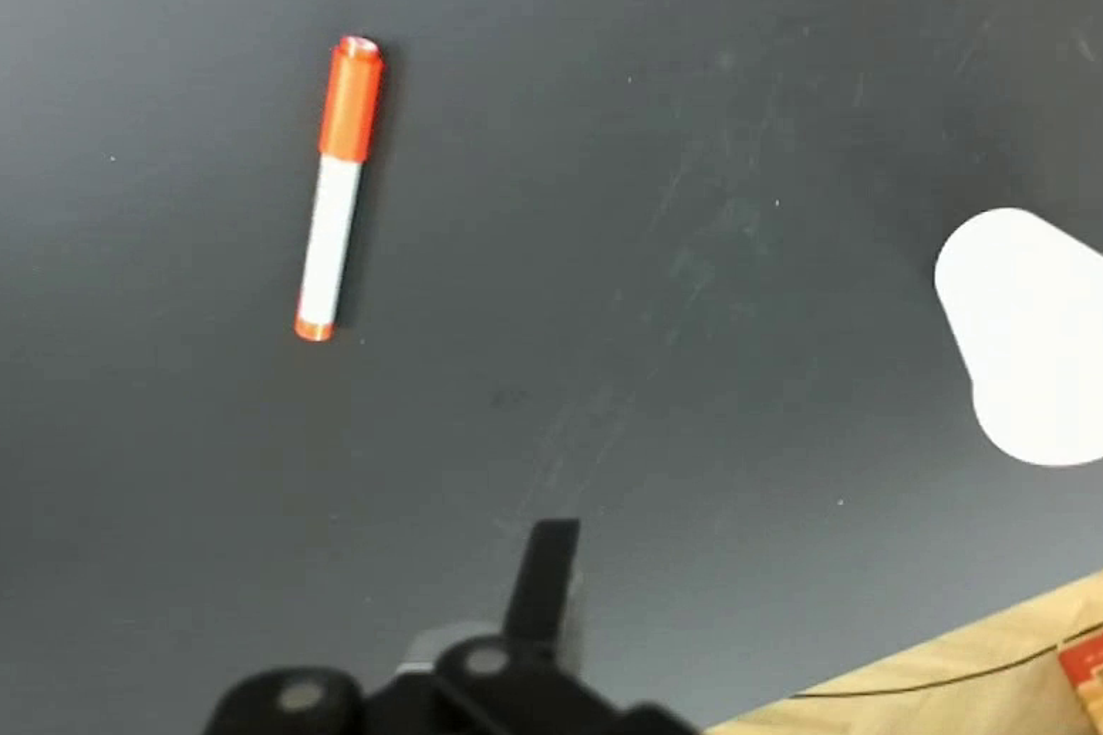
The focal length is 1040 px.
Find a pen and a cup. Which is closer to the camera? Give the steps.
Pen: pixel (337, 195), depth ~ 45.9 cm
Cup: pixel (1068, 344), depth ~ 40.6 cm
Comparison: 40.6 < 45.9
Closer: cup
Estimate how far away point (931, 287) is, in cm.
51.8
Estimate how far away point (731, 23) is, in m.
0.444
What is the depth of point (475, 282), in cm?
50.1
